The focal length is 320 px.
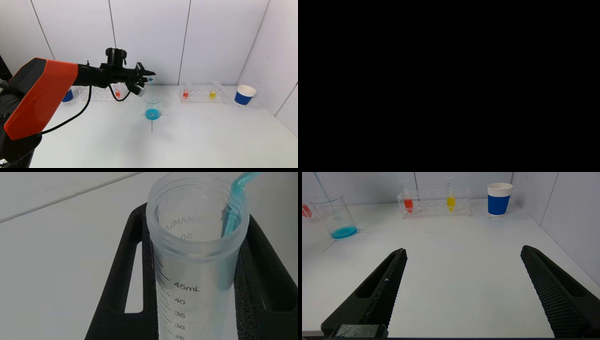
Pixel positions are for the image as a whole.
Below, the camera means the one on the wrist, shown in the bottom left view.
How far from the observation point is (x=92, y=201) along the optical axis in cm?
40.3

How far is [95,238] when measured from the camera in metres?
0.387

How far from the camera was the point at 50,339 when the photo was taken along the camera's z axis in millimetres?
362

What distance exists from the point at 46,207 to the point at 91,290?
0.429 feet

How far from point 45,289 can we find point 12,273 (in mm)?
50

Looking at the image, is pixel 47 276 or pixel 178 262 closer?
pixel 178 262

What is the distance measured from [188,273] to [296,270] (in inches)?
10.63

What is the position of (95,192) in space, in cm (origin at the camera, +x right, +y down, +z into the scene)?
(-6.9, -8.2, 40.6)

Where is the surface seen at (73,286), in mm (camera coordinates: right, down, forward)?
(-86, 34, 374)

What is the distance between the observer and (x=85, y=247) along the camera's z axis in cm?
38.6

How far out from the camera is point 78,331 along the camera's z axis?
1.175ft

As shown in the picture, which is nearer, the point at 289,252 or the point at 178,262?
the point at 178,262

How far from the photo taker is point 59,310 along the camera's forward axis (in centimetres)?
37.0

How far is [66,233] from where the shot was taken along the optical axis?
0.396 meters

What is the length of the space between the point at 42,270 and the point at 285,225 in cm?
28.9

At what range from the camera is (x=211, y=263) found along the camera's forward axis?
3.93 inches
